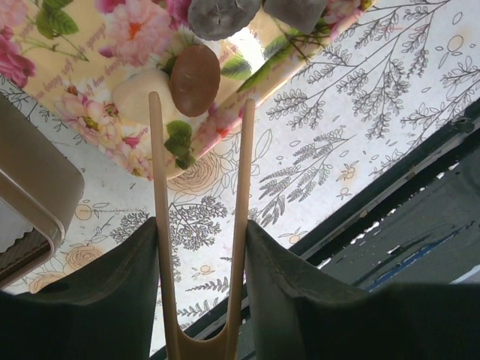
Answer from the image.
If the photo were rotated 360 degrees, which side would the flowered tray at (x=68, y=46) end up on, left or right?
left
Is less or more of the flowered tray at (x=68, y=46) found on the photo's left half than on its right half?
more
